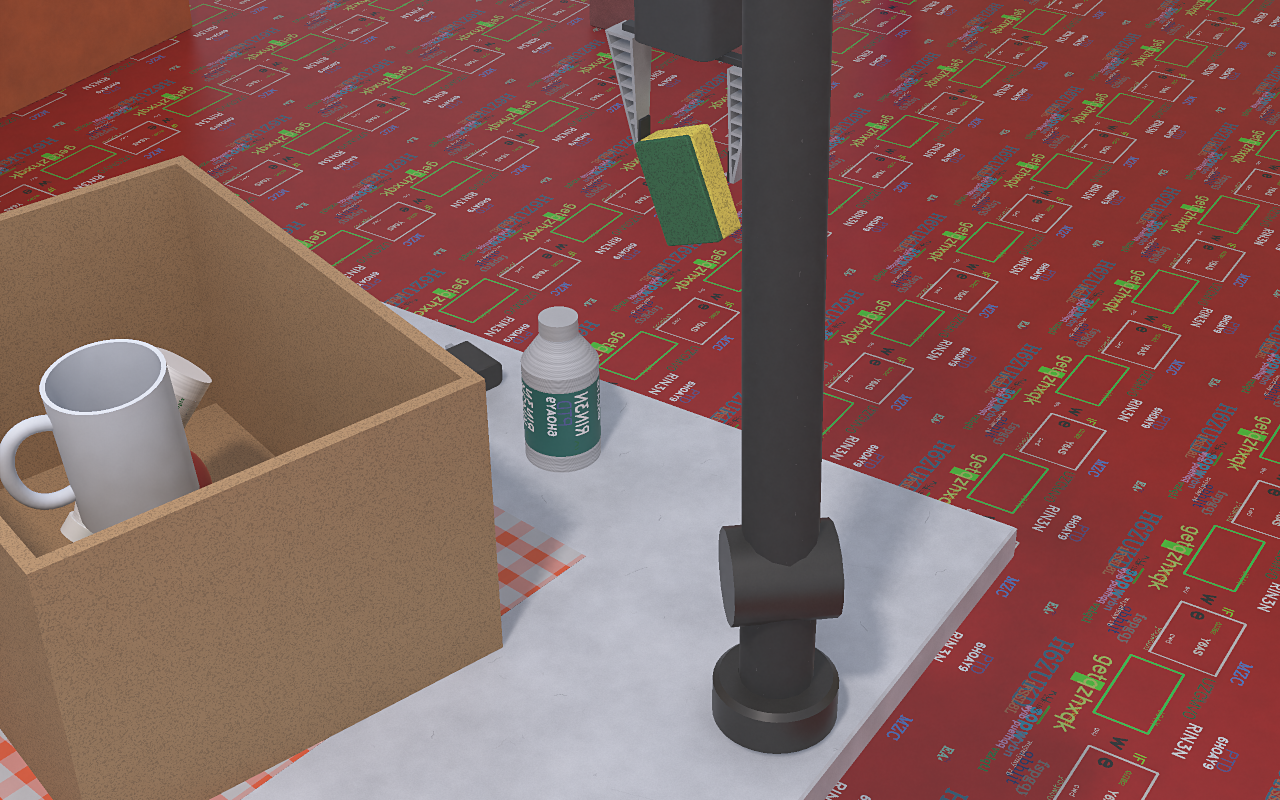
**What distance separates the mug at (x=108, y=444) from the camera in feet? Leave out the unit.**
3.6

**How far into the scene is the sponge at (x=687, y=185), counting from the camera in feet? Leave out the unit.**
4.7

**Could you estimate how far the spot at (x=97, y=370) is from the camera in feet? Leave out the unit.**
3.8

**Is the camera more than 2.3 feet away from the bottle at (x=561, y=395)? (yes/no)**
yes

